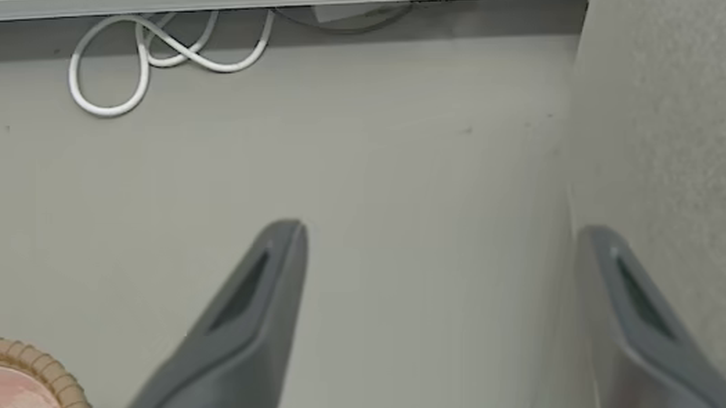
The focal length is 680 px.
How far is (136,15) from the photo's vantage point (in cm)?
74.4

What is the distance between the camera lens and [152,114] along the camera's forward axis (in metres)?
0.663

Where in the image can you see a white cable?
(150, 57)

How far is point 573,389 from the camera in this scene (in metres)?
0.437

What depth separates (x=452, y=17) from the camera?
2.368 feet

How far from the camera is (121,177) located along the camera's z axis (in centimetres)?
61.2

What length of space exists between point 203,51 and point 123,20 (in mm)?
114

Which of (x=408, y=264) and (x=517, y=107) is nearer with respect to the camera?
(x=408, y=264)

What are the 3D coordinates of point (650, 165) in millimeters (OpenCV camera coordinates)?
(103, -14, 232)

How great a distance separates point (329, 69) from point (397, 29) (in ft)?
0.303

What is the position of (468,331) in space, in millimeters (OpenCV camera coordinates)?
(74, 90, 475)

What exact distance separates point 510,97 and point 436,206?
0.152 meters

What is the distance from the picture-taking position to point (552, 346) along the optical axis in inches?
18.07

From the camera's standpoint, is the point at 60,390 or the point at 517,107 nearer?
the point at 60,390

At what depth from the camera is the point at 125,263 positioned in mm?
549

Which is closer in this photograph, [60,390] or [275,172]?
[60,390]

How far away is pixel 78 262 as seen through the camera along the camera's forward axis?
0.554 metres

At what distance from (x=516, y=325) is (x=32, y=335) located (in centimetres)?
34.7
